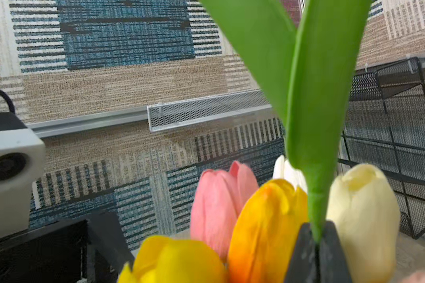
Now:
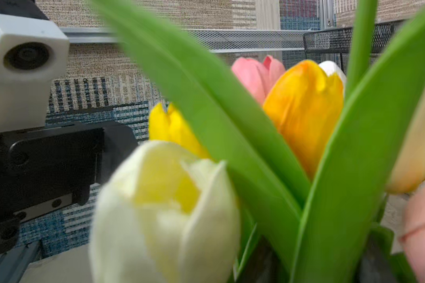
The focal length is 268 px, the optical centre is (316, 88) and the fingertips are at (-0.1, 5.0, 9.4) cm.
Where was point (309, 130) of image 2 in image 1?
[280, 251]
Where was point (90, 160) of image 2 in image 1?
[75, 256]
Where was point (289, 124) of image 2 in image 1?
[260, 251]
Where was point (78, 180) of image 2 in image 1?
[64, 280]
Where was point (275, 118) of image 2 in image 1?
[245, 247]
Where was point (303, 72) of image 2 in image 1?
[268, 197]
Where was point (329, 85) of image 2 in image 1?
[293, 205]
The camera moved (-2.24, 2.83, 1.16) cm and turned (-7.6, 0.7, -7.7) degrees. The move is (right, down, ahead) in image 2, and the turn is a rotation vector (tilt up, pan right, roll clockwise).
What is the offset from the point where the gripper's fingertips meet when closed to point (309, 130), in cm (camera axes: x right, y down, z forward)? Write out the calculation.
Same point in image 1: (280, 251)
Lens distortion: small, but non-square pixels can throw off triangulation
Estimated depth: about 9.2 cm
Right of the camera = (x - centre x) * depth / focal length = (309 - 316) * 9.2 / 268 = -0.2 cm
Down from the camera = (y - centre y) * depth / focal length = (130 - 88) * 9.2 / 268 = 1.4 cm
From the fingertips = (right, down, depth) - fingertips = (-0.2, 1.4, 9.2) - (-0.1, 5.0, 9.4) = (-0.1, -3.6, -0.2) cm
If I closed now, would that point be between the fingertips? no
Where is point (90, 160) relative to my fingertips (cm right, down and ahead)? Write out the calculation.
Same point in image 1: (75, 256)
Lens distortion: small, but non-square pixels can throw off triangulation
Estimated depth: about 21.3 cm
Right of the camera: about -18.0 cm
Down from the camera: about 5.4 cm
From the fingertips = (right, down, depth) - fingertips = (-18.0, 5.4, 21.3) - (-0.1, 5.0, 9.4) = (-17.9, 0.4, 11.9) cm
If I closed now, would that point be between the fingertips? no
